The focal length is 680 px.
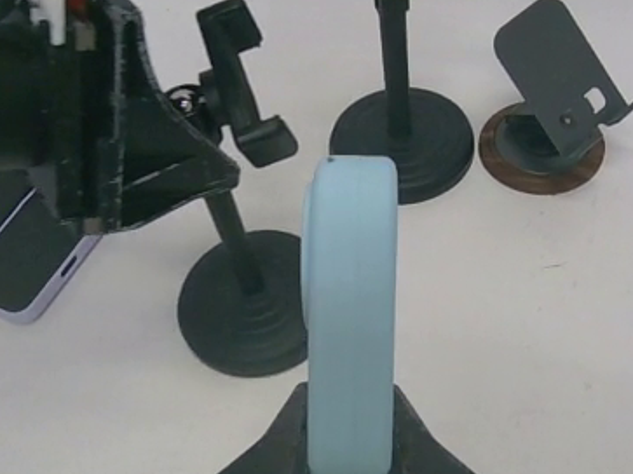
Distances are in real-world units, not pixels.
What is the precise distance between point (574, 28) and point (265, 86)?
0.858 ft

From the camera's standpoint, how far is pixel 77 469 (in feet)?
1.372

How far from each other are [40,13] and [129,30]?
0.031 meters

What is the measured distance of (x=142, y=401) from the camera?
0.441 metres

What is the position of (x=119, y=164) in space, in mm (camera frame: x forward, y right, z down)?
(295, -82, -29)

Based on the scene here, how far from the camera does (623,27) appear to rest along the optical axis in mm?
594

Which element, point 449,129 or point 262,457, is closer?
point 262,457

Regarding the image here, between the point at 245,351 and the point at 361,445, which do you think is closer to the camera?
the point at 361,445

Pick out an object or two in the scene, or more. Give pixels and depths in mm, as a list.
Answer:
- phone [351, 291]: 96 mm

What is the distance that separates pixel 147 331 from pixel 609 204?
33.9 cm

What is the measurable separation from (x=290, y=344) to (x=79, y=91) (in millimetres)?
224

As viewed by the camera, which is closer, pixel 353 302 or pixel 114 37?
pixel 353 302

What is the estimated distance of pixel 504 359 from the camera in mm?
420

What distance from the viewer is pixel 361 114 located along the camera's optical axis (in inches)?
21.67

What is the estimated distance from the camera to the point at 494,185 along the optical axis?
508 millimetres

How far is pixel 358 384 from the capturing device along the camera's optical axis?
0.096 meters

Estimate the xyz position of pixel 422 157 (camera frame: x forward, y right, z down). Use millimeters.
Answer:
(513, 80, -58)

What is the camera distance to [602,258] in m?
0.455
